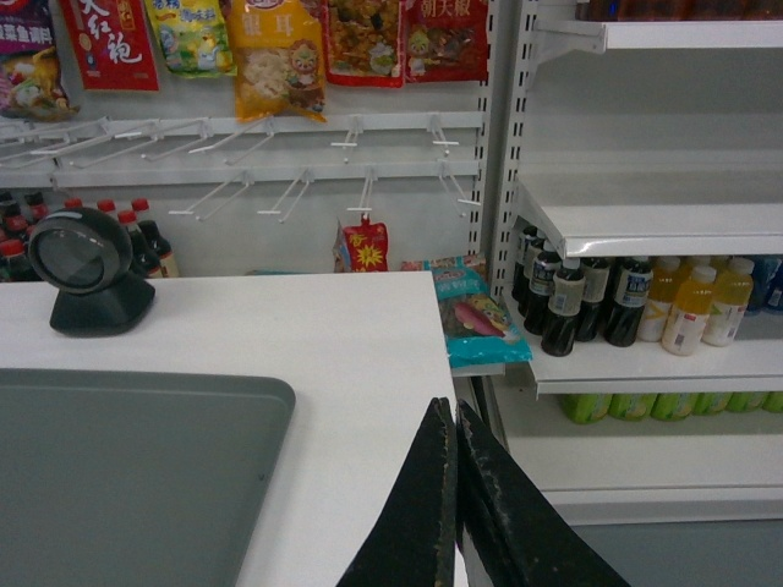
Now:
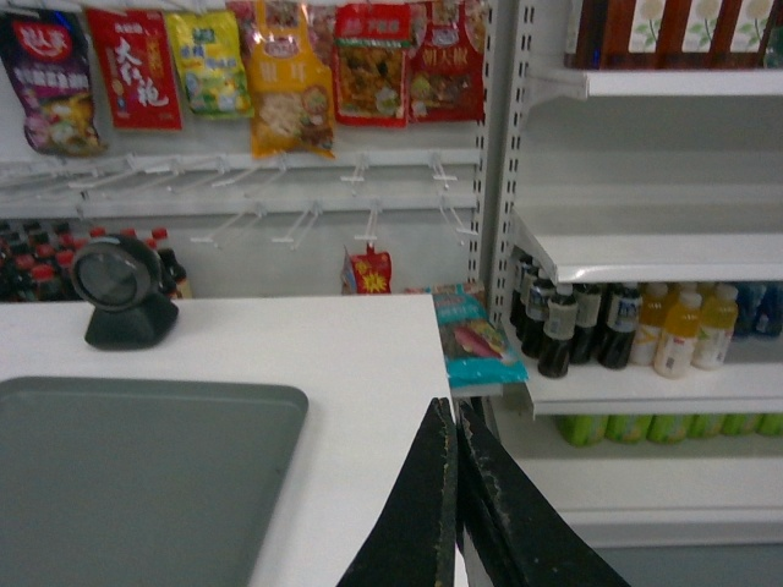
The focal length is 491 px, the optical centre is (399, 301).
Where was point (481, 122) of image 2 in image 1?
[484, 82]
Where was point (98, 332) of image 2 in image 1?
[64, 316]
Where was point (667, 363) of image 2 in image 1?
[676, 340]
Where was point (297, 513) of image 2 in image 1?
[283, 528]
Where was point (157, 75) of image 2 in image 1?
[127, 28]
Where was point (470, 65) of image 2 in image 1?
[473, 17]
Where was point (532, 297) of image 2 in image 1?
[537, 271]
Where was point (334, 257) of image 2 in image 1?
[327, 229]
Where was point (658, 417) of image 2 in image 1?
[664, 395]
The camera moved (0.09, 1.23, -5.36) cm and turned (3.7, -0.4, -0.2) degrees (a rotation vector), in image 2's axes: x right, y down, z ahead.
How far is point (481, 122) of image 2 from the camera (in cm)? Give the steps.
In image 1: (484, 82)
Lens distortion: small
With the camera's turn undone = (484, 82) rotated by (-3.7, 0.4, 0.2) degrees = (486, 119)
Disparity in x = 486 - 481 = 5 px, too small to triangulate
Depth by eye ≈ 102.6 cm
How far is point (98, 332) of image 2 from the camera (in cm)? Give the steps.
In image 1: (64, 316)
Lens distortion: small
With the camera's turn undone = (64, 316) rotated by (-3.7, 0.4, 0.2) degrees = (68, 347)
Disparity in x = 68 - 98 = -30 px
Pixels from centre = 68 - 399 = -331 px
Depth = (focal length × move right - pixels from centre × move ahead) / disparity = (491 × 0.09 - (-331) × (-5.36)) / (-30) = (44.19 - 1774.16) / (-30) = -1729.97 / (-30) = 57.7 cm
